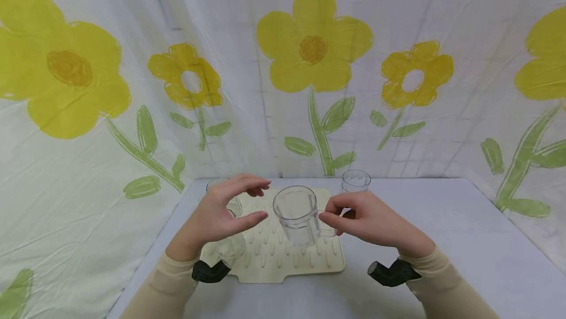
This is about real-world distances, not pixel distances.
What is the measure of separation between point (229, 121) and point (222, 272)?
0.449m

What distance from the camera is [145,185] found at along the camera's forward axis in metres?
0.532

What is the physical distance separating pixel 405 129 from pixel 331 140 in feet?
0.728

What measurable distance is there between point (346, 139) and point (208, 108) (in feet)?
1.410

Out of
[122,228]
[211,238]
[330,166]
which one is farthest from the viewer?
[330,166]

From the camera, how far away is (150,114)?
55.5 centimetres

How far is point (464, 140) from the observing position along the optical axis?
64.1cm

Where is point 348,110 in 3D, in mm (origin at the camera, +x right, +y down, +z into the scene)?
(177, -157, 597)

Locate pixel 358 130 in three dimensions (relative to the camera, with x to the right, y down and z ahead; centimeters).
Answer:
(22.2, -10.1, 64.2)

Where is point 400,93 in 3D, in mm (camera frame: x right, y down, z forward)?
(309, -198, 566)

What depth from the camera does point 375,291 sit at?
454 millimetres

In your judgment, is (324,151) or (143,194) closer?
(143,194)

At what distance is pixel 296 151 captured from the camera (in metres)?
0.705

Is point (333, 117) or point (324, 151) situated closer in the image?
point (333, 117)

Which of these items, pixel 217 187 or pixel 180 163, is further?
pixel 180 163

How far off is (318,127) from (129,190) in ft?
1.735

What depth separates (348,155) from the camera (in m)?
0.698

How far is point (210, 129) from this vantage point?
25.43 inches

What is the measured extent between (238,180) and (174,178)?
41.6cm

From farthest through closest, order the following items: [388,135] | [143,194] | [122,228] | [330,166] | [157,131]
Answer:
[330,166]
[388,135]
[157,131]
[143,194]
[122,228]

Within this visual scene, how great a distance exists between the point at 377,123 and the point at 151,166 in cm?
65.1

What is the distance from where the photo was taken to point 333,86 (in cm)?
56.5

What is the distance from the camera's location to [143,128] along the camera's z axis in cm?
53.3
